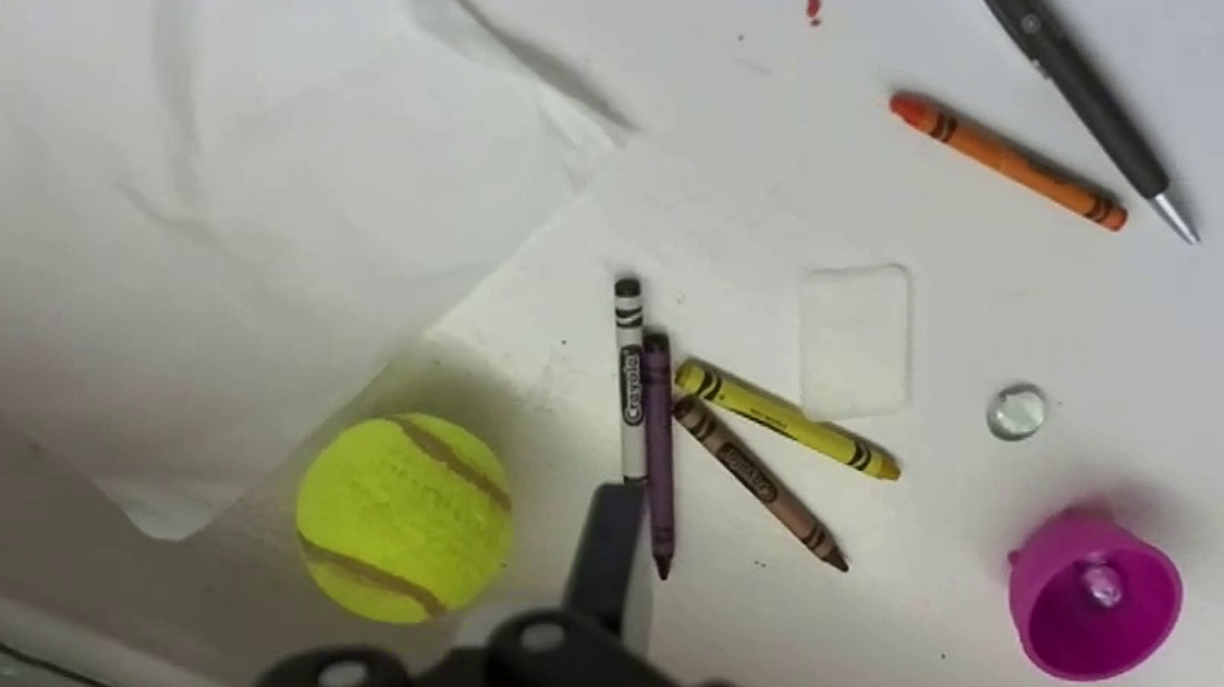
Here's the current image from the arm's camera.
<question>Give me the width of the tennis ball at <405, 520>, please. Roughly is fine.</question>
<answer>6 cm</answer>
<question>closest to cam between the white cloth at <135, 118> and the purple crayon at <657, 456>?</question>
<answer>The white cloth</answer>
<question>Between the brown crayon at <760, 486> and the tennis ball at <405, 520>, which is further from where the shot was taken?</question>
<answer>The brown crayon</answer>
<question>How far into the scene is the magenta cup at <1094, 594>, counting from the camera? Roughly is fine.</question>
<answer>41 cm</answer>
